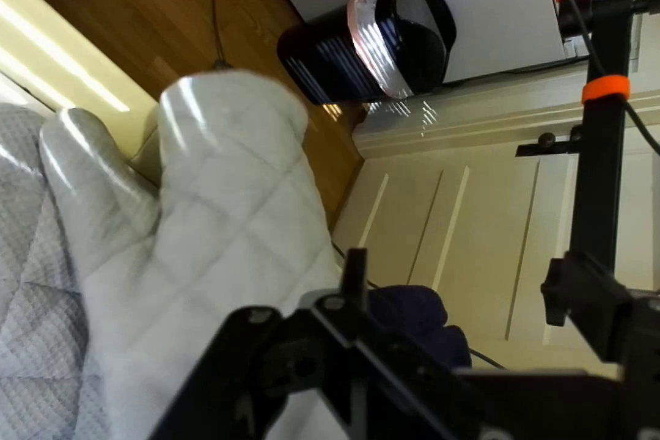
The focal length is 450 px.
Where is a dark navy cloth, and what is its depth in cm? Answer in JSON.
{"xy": [405, 306], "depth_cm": 48.0}
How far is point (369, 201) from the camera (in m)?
1.84
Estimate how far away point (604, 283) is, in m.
0.13
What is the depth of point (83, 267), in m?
0.24
